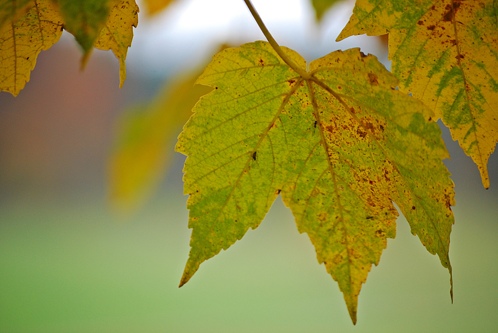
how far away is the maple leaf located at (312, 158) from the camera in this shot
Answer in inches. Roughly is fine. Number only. 7
